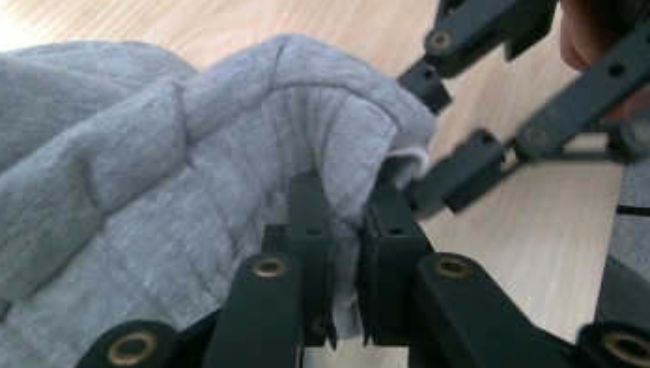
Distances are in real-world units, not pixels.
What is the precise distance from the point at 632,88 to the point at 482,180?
4.2 cm

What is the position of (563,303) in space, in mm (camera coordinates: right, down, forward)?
(122, 61, 216)

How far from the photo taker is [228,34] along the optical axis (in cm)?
23.6

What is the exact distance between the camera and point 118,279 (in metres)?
0.122

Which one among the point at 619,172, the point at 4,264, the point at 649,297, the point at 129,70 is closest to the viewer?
the point at 4,264

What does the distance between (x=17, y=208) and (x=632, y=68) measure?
157 millimetres

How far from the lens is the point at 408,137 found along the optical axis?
106 millimetres

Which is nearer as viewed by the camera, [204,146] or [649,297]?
[204,146]

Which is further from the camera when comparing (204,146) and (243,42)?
(243,42)

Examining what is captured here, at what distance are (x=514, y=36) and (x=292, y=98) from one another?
0.086 m

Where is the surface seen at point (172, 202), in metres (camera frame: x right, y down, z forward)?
(-0.047, 0.006, 0.121)

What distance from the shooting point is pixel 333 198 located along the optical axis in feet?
0.313

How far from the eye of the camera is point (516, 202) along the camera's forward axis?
0.762 ft

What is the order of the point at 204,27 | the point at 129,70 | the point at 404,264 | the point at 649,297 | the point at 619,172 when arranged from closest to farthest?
the point at 404,264
the point at 129,70
the point at 204,27
the point at 619,172
the point at 649,297

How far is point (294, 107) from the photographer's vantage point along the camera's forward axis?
0.108 metres

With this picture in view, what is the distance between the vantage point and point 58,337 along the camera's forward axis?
0.121 m

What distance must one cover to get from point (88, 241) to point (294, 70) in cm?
8.0

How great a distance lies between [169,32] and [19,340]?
175mm

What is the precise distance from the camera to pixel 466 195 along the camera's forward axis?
0.128 m

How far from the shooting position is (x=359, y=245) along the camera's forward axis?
94 mm

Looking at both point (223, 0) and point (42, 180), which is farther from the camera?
point (223, 0)

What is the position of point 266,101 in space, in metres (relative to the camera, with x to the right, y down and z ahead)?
(-0.016, -0.023, 0.110)

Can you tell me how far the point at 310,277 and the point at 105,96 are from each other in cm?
10.6
